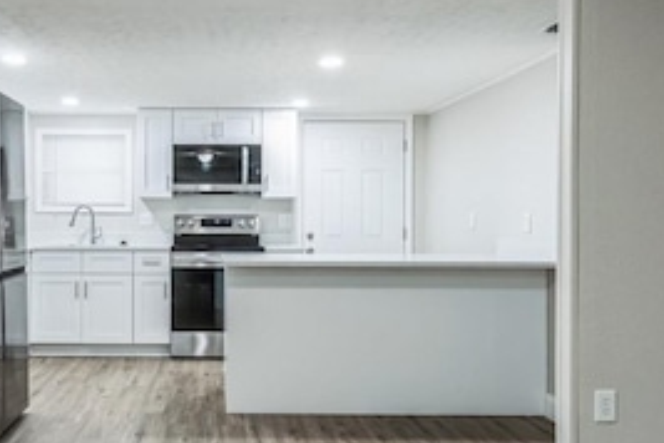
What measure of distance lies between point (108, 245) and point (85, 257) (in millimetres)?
337

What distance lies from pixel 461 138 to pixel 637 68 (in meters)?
2.87

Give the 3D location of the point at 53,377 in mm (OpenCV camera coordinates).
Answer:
(-2182, 1213, 5096)

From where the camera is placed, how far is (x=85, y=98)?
553 cm

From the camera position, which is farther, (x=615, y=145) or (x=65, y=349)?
(x=65, y=349)

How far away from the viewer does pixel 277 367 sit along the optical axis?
14.1ft

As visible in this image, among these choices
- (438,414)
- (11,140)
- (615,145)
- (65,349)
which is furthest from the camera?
(65,349)

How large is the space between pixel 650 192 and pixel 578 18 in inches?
31.3

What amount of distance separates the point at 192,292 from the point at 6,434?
7.86 ft

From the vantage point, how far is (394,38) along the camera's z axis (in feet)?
13.1

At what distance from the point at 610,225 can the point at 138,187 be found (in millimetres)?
4202

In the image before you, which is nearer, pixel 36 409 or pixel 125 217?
pixel 36 409

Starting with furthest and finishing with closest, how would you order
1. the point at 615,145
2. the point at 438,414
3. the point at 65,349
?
the point at 65,349 → the point at 438,414 → the point at 615,145

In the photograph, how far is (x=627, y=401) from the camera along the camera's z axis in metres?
3.23

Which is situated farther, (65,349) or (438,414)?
(65,349)

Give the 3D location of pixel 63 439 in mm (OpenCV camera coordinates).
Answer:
(-1504, 1214, 3649)

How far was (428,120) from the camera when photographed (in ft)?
22.6

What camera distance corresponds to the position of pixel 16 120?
389 cm

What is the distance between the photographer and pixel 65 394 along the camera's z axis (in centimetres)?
460

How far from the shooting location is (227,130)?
6.23 m

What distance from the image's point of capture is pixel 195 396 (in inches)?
185

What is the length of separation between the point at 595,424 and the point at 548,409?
1360 millimetres

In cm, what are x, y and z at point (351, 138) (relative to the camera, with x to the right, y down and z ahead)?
(13, -80, 682)
